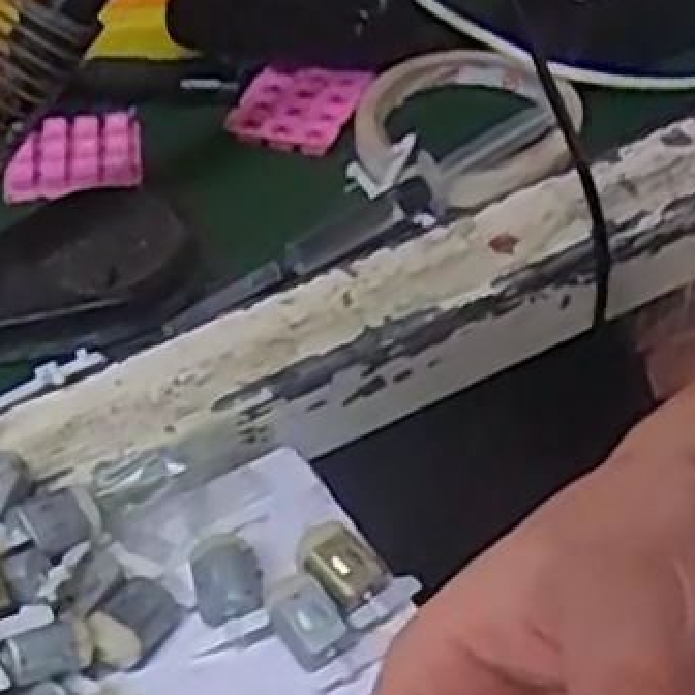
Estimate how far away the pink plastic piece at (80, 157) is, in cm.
54.5
